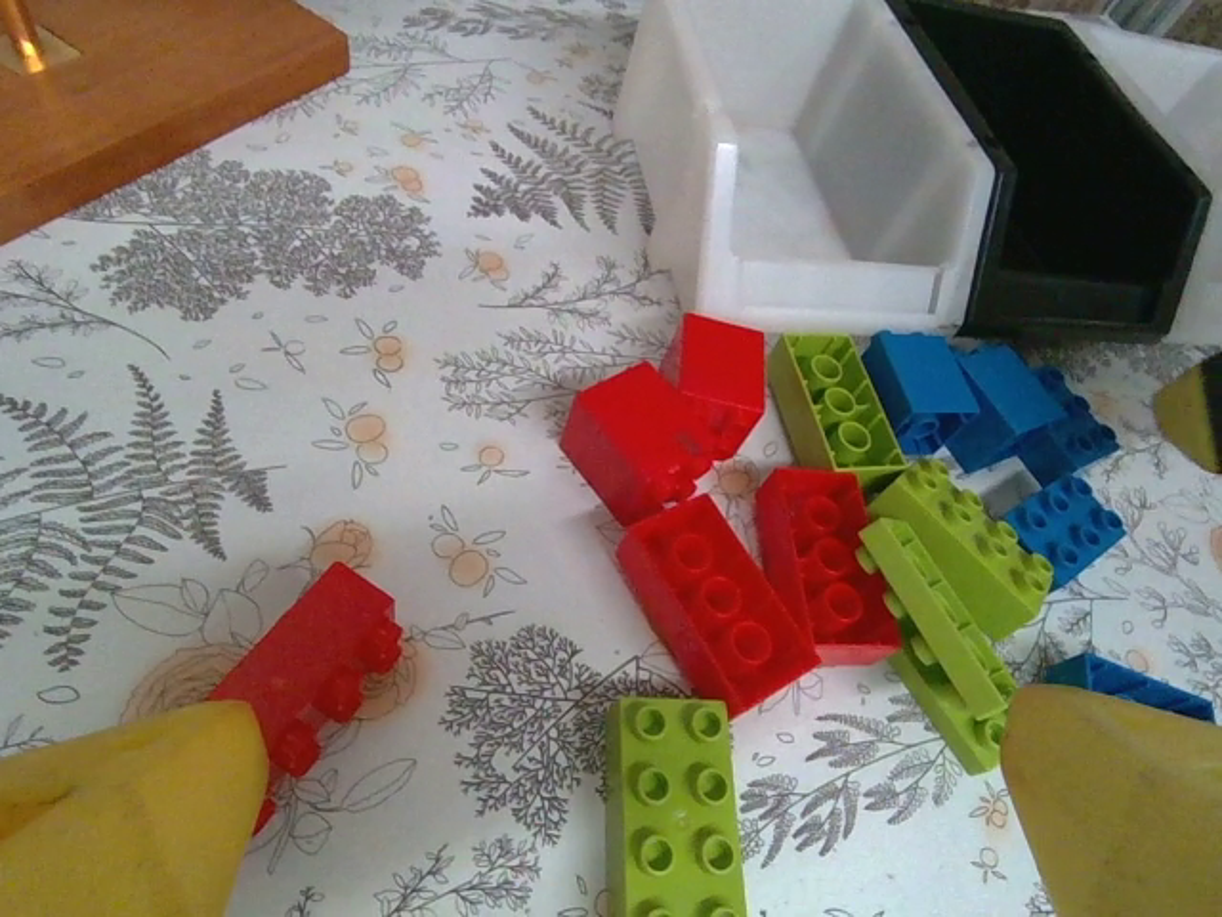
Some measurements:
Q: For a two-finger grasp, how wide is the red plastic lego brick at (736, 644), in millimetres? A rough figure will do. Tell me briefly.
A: 37 mm, roughly.
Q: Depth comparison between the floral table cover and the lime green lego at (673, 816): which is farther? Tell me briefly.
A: My answer is the floral table cover.
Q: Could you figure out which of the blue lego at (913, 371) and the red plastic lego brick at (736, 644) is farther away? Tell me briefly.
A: The blue lego lies farther out.
